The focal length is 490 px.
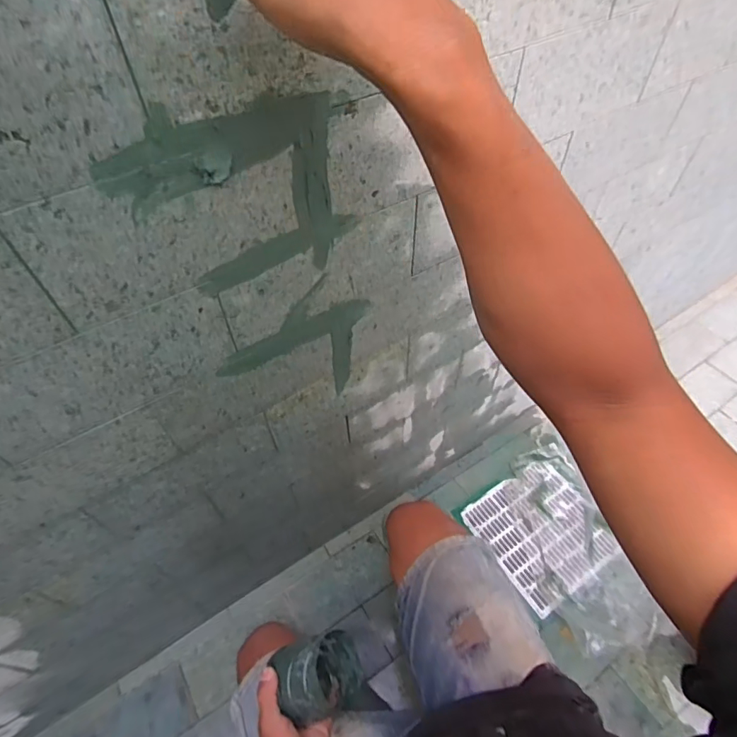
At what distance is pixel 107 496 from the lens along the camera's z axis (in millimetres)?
495

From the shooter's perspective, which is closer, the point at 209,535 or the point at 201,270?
the point at 201,270

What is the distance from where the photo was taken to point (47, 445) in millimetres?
403

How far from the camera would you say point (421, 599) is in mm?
660

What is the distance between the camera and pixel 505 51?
388 millimetres

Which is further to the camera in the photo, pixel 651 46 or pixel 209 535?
pixel 209 535

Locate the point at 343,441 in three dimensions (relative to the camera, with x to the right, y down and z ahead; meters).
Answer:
(-0.036, 0.106, 0.704)

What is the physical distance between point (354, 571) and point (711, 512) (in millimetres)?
769

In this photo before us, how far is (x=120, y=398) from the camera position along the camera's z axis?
0.413 metres

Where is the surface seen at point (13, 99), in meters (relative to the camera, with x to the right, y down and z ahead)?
(-0.177, -0.134, 0.242)

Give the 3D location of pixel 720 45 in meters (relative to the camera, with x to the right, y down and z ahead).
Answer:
(0.397, -0.364, 0.548)

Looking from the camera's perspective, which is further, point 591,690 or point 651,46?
point 591,690

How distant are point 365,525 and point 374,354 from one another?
0.497 metres

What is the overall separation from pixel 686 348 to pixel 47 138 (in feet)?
4.136

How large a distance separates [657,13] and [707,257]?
0.785 meters

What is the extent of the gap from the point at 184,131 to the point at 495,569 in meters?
0.641

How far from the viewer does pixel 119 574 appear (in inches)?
23.96

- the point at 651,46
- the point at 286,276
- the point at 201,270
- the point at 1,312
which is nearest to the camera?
the point at 1,312

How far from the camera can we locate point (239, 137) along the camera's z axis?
1.042ft

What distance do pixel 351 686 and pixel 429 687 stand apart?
100 mm

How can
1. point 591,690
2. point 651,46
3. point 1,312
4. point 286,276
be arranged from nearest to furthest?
point 1,312 → point 286,276 → point 651,46 → point 591,690

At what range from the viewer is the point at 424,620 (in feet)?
2.110

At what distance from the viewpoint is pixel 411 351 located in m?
0.637
